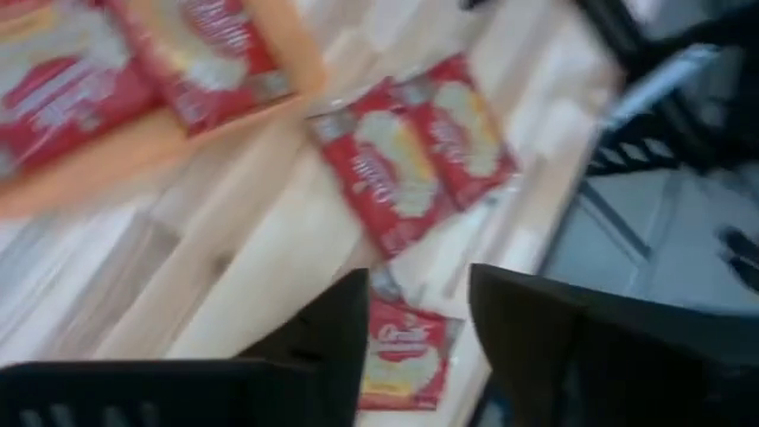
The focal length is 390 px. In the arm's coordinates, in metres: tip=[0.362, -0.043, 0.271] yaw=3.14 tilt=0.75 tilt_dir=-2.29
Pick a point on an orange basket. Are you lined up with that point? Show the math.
Orange basket: at (151, 142)
Going straight down, the gripper lands at: (235, 289)
Gap right in the image ≈ -0.076 m
Gap up in the image ≈ 0.120 m
Image right, in the arm's axes = (cos(yaw), sin(yaw)) = (cos(3.14), sin(3.14)) = (-1.000, 0.002)
Image up, in the arm's axes = (-sin(yaw), cos(yaw)) = (-0.002, -1.000)
Move = gap right × image right + gap up × image up = -0.076 × (-1.000, 0.002) + 0.120 × (-0.002, -1.000) = (0.076, -0.120) m
Target = tip + move = (0.362, -0.043) + (0.076, -0.120) = (0.438, -0.163) m
Length of the move = √(0.076² + (-0.120)²) = 0.142 m
Lined up (within 0.02 m)? 0.142 ≥ 0.02, so no
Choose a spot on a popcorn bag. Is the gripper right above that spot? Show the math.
Popcorn bag: at (206, 58)
Going straight down, the gripper lands at: (235, 289)
Gap right in the image ≈ -0.045 m
Gap up in the image ≈ 0.175 m
Image right, in the arm's axes = (cos(yaw), sin(yaw)) = (cos(3.14), sin(3.14)) = (-1.000, 0.002)
Image up, in the arm's axes = (-sin(yaw), cos(yaw)) = (-0.002, -1.000)
Move = gap right × image right + gap up × image up = -0.045 × (-1.000, 0.002) + 0.175 × (-0.002, -1.000) = (0.045, -0.175) m
Target = tip + move = (0.362, -0.043) + (0.045, -0.175) = (0.407, -0.218) m
Length of the move = √(0.045² + (-0.175)²) = 0.181 m
Lined up (within 0.02 m)? 0.181 ≥ 0.02, so no
